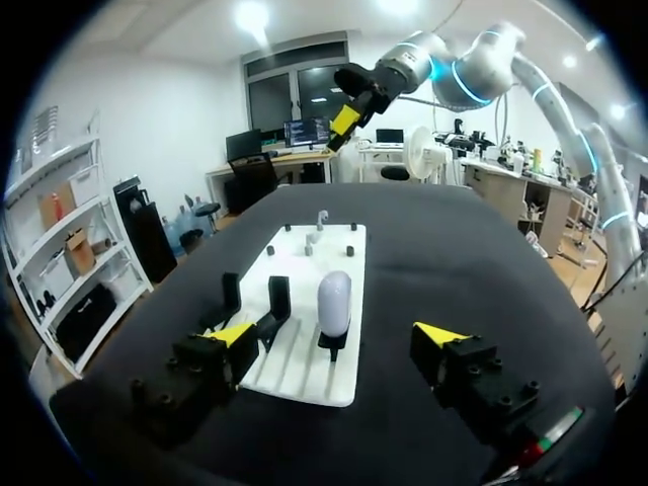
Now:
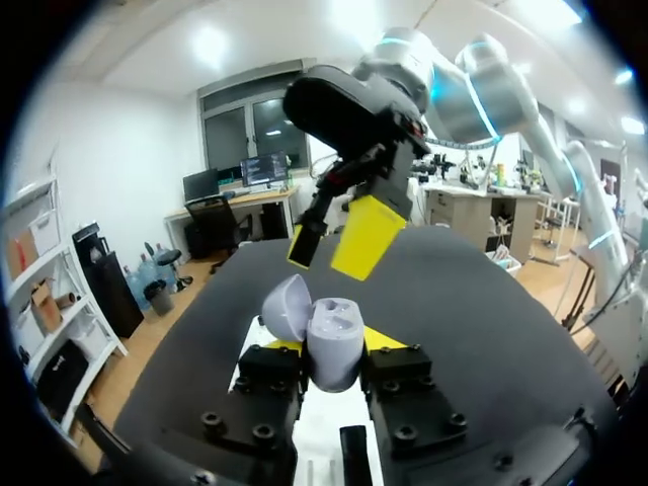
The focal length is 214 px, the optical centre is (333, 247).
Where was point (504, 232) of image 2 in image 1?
[535, 219]
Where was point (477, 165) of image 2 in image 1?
[517, 149]
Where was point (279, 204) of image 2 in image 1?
[320, 164]
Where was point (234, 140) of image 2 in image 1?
[278, 103]
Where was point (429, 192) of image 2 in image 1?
[466, 167]
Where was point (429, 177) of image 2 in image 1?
[467, 153]
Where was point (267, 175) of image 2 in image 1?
[310, 138]
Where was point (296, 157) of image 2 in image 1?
hidden
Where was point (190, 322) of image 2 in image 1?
[226, 233]
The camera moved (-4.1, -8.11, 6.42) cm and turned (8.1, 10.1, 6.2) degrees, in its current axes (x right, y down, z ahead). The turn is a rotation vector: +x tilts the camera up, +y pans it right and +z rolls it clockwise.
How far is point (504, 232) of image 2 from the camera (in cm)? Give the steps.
In image 1: (535, 219)
Lens distortion: too large to triangulate
Depth by eye: about 131.1 cm
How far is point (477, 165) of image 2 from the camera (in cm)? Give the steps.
In image 1: (517, 149)
Lens distortion: too large to triangulate
Depth by eye: about 185.2 cm
